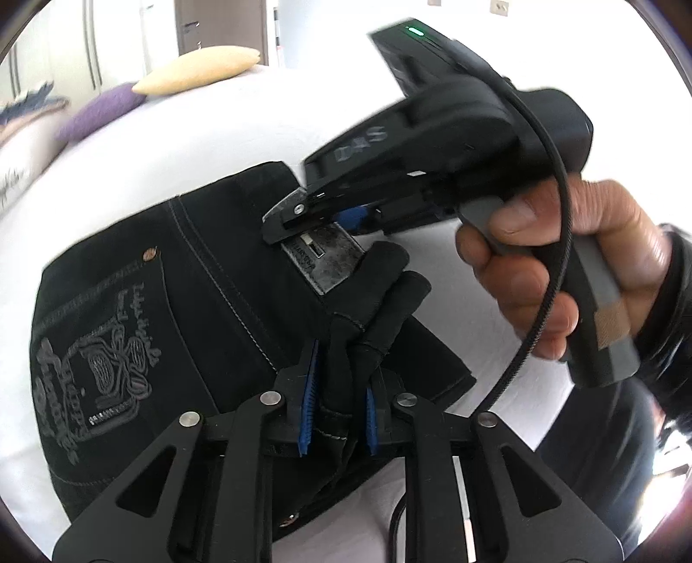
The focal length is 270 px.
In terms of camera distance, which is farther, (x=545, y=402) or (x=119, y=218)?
(x=119, y=218)

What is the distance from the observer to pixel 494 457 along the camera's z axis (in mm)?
51

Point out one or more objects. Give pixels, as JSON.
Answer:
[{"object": "black denim pants", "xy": [207, 303]}]

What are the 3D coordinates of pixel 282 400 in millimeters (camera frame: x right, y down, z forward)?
(-19, 36, 76)

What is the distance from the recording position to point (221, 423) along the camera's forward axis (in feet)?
0.223

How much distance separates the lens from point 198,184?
11.03 inches

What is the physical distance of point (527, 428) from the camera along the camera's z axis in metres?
0.139

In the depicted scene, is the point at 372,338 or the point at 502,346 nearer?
the point at 372,338

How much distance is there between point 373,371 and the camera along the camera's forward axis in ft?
0.321

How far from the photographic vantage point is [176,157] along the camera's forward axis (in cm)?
32.4

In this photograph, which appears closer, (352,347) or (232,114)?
(352,347)

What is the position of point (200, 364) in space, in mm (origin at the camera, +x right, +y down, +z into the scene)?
(-83, 46, 134)

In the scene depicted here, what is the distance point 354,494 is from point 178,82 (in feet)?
3.209

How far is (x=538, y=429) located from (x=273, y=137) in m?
0.468

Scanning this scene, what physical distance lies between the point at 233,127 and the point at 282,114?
0.094m

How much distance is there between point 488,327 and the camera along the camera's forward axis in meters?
0.191

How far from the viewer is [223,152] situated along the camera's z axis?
1.068 feet

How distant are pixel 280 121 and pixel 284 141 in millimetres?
94
